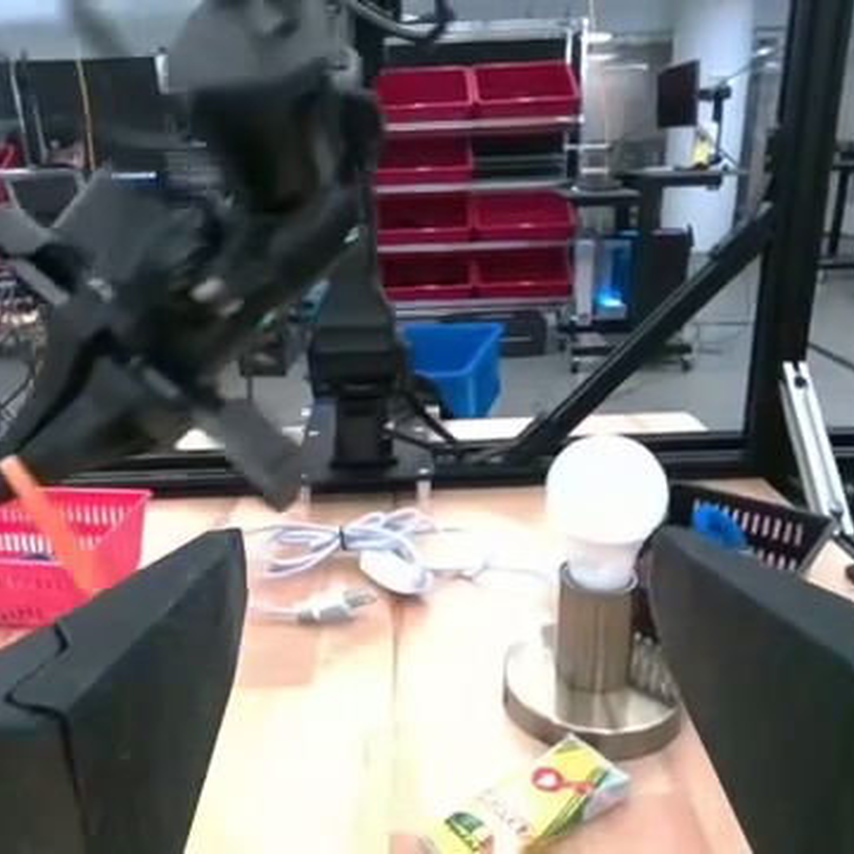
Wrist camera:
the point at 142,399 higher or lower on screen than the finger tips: higher
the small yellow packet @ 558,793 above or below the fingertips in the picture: below
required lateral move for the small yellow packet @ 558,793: right
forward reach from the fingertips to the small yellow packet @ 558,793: 169 mm
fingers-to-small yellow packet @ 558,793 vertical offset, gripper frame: down by 211 mm
